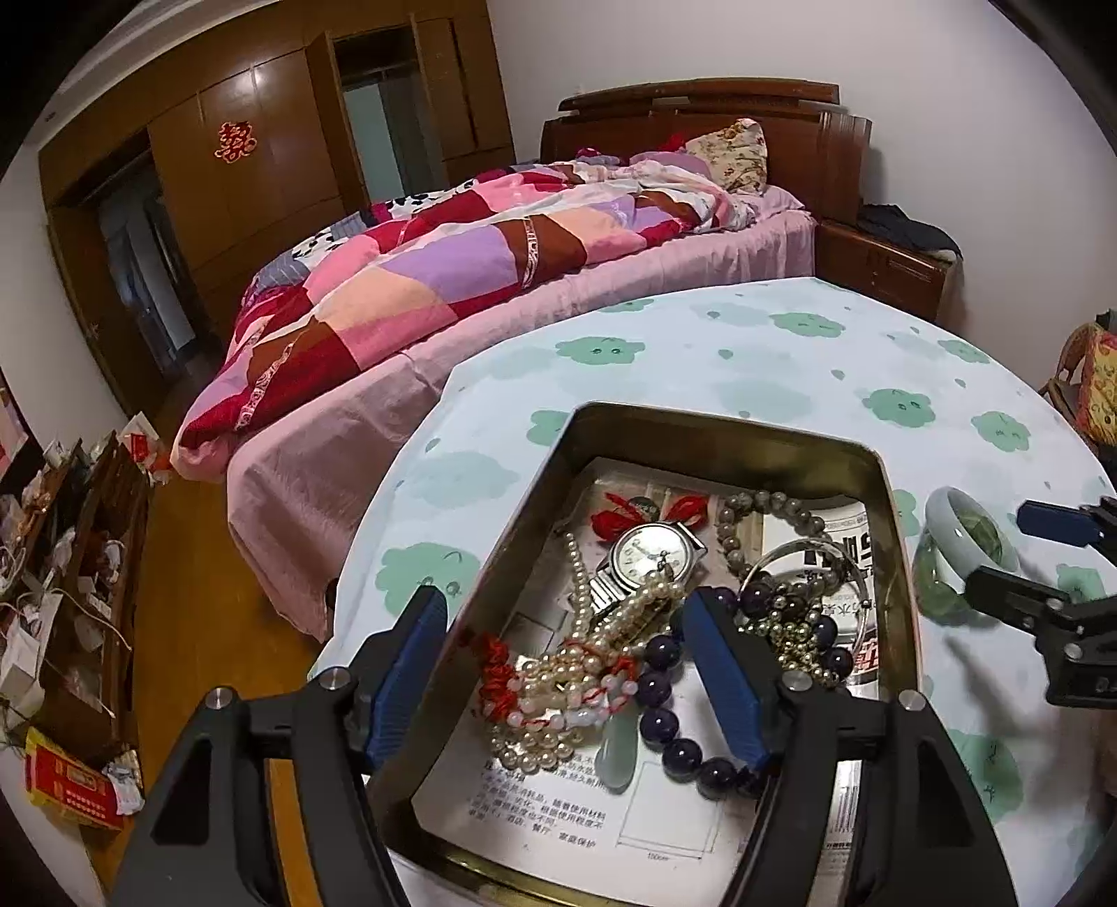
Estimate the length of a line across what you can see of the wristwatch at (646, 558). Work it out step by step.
True size: about 5.0 cm
Edges: (589, 580), (699, 539)
Size in pixels = sqrt((699 - 589)^2 + (580 - 539)^2) = 117 px
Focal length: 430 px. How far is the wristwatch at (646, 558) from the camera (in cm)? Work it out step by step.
Depth = focal length * true size / size in pixels = 430 * 5.0 / 117 = 18.4 cm
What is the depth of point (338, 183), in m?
2.14
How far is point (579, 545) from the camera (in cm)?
19.6
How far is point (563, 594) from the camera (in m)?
0.18
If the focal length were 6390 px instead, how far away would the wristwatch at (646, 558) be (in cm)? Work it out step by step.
Depth = focal length * true size / size in pixels = 6390 * 5.0 / 117 = 273.1 cm
